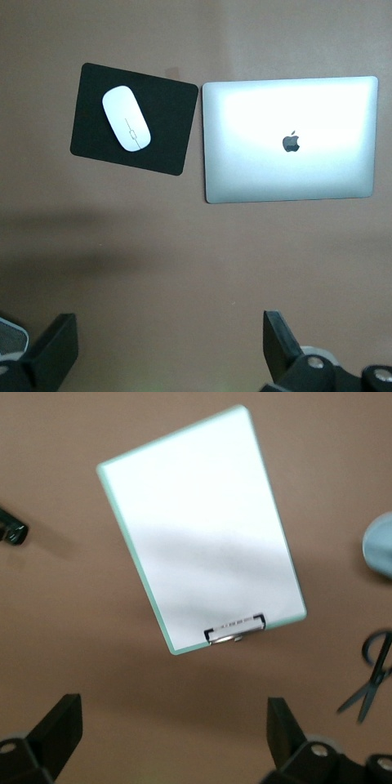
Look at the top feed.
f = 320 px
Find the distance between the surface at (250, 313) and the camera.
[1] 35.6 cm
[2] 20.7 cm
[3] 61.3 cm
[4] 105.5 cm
[3]
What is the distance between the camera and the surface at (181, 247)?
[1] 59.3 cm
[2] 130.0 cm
[1]
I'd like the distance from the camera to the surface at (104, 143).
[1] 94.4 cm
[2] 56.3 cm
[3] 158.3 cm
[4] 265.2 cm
[2]
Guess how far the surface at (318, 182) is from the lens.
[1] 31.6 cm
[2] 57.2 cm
[2]
